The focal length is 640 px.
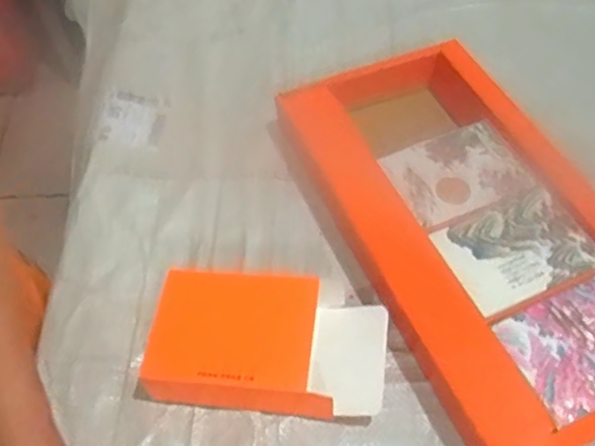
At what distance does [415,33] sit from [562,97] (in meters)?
0.196

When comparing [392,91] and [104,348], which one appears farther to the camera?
[392,91]

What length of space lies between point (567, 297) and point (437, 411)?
0.142m

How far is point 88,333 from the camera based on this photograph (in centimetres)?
57.7

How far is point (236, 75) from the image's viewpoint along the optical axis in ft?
2.524

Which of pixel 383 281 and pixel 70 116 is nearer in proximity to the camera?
pixel 383 281

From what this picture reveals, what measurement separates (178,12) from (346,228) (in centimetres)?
42.7

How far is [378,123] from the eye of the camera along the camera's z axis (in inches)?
34.39

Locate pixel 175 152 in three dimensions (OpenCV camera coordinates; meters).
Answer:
(-0.132, -0.077, 0.705)

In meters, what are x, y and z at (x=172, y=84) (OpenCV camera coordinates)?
(-0.147, -0.164, 0.769)

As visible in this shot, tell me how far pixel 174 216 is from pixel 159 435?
21.8 centimetres

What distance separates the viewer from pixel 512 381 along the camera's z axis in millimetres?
467

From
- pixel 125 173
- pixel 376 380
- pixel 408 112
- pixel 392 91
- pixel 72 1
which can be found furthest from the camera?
pixel 72 1

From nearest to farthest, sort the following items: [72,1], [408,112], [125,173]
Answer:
[125,173] → [408,112] → [72,1]

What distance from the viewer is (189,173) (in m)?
0.684

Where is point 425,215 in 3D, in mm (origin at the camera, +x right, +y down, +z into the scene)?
(116, -6, 573)

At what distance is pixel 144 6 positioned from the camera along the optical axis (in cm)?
86.5

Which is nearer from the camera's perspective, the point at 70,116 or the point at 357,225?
the point at 357,225

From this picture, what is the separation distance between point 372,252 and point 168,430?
0.223 m

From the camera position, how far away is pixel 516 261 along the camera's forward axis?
537 millimetres

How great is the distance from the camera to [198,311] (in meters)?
0.519

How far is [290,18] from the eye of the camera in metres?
0.821

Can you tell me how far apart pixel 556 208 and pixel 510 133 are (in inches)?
4.21
